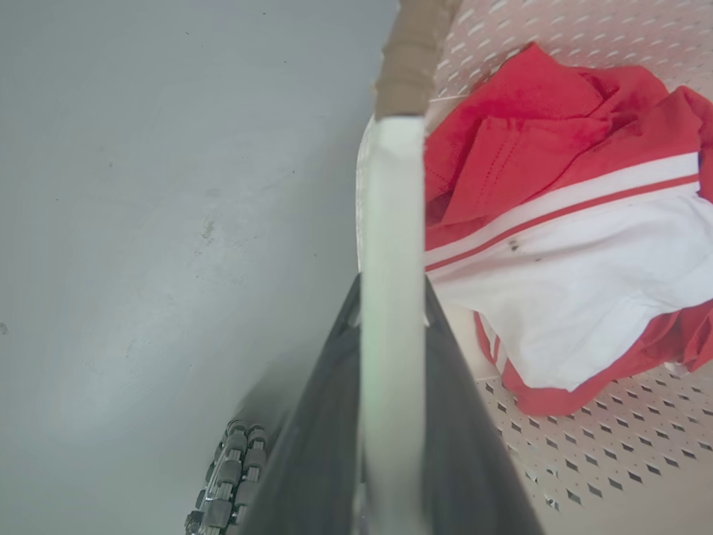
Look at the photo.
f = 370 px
Camera distance of the spot at (114, 302) in inches? Round it.
17 inches

Need depth of the spot at (136, 272) from the camera. (Unit: inches) Round it.
17 inches

The spot at (282, 394) and the spot at (180, 91): which of them is farther from the lens?
the spot at (282, 394)

Less than 7.8 inches between the lens and the spot at (267, 119)? Answer yes or no.
no

depth of the spot at (287, 241)
(Unit: inches) Round it.
17 inches

Is distance camera to the spot at (241, 401) smaller than 9 inches? Answer yes or no.
no

What is the distance between the spot at (267, 119) and the spot at (287, 241), measured point to point in inches? Round it.
5 inches

